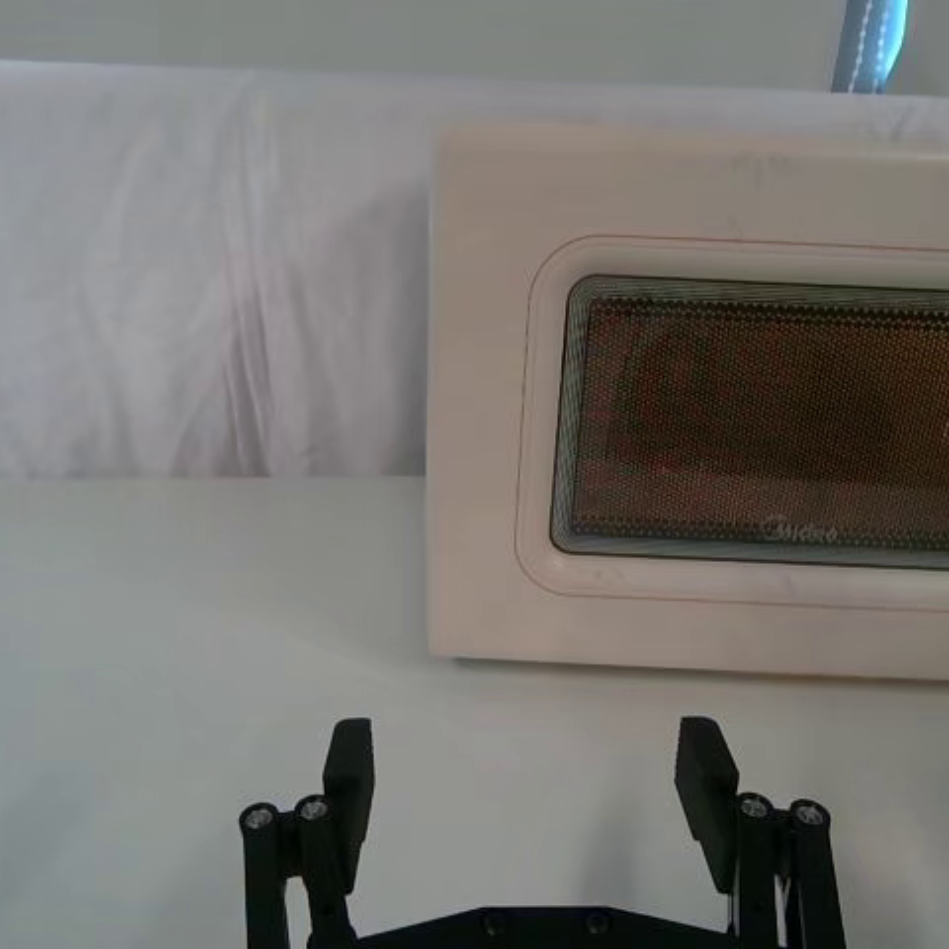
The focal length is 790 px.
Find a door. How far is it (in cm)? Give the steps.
Position in the image: (485, 396)
Opposite edges: (759, 672), (780, 147)
Apparent span = √((780 - 759)² + (672 - 147)²) = 525 px
True span ≈ 24.0 cm
Distance = focal length × true span / apparent span = 790 × 24.0 / 525 = 36.1 cm
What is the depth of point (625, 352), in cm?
32.4
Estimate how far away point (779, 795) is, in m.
0.33
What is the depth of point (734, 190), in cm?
29.9
